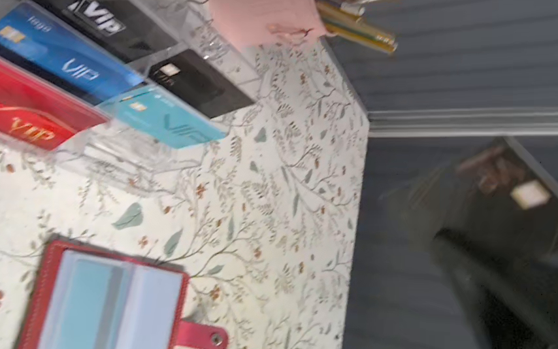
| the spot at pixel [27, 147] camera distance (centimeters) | 27.3 |
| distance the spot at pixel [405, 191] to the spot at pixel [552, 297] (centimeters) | 7.4 |
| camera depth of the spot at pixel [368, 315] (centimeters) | 86.5 |
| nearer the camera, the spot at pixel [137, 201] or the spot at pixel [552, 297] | spot at pixel [552, 297] |
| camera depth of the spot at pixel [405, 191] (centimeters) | 24.3 |
